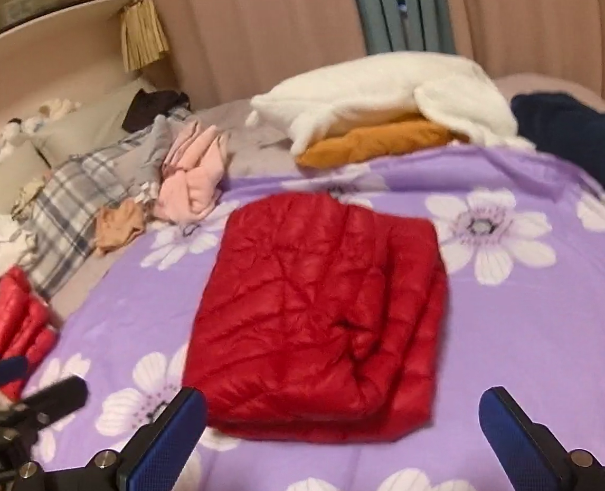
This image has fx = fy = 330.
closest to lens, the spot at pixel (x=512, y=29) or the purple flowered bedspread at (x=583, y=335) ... The purple flowered bedspread at (x=583, y=335).
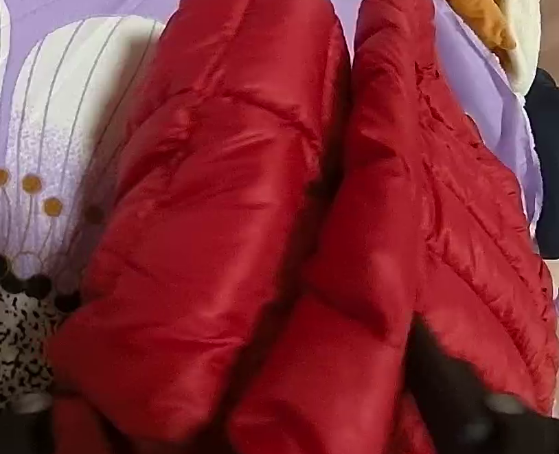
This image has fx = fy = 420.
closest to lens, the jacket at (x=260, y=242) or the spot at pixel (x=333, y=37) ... The jacket at (x=260, y=242).
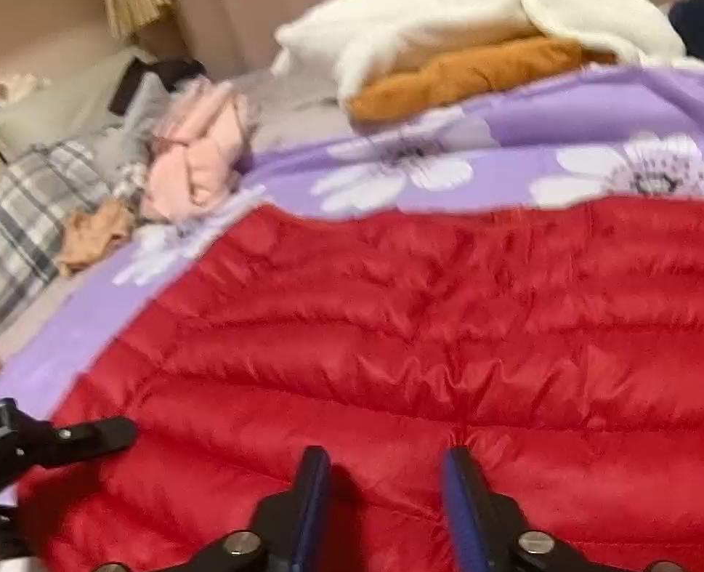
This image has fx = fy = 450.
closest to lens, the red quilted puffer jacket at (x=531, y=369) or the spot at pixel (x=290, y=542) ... The spot at pixel (x=290, y=542).
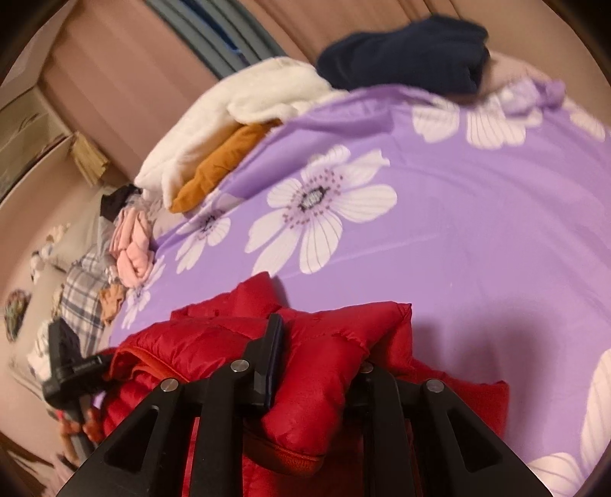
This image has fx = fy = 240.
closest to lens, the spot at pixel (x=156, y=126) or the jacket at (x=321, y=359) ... The jacket at (x=321, y=359).
